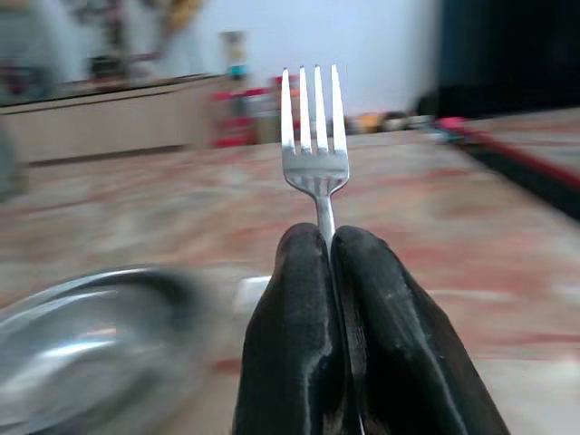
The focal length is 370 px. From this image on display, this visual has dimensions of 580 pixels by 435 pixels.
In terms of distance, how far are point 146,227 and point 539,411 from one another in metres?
0.455

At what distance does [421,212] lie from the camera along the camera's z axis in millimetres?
446

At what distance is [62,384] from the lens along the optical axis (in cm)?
23.4

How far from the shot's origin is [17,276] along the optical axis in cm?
40.2

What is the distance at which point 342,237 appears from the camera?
0.085 metres

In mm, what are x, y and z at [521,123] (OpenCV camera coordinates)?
(559, -222, 881)

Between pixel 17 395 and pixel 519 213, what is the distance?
48.3 centimetres

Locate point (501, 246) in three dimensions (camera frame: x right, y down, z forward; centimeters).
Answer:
(20.4, 3.0, 35.3)

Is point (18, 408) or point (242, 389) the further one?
point (18, 408)

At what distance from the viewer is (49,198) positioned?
0.806 m

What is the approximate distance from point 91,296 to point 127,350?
2.05 inches

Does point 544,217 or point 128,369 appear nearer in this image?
point 128,369

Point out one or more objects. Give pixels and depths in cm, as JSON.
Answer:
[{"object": "fork", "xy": [315, 167], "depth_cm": 12.7}]

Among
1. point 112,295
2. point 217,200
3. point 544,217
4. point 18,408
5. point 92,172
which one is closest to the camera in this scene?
point 18,408

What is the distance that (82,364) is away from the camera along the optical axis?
245 millimetres

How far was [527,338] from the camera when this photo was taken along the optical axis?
0.793 feet

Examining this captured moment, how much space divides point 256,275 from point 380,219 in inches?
6.82

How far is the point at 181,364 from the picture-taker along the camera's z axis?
0.196 metres
